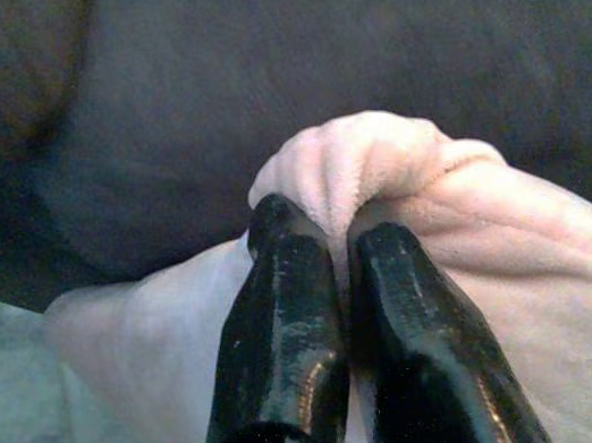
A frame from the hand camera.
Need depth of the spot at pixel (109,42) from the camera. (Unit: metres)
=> 0.287
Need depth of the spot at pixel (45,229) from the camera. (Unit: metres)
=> 0.308
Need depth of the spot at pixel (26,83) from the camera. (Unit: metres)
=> 0.229
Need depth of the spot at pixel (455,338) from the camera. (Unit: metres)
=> 0.059
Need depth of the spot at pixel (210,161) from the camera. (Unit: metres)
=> 0.268
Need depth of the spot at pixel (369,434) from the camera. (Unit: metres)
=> 0.071
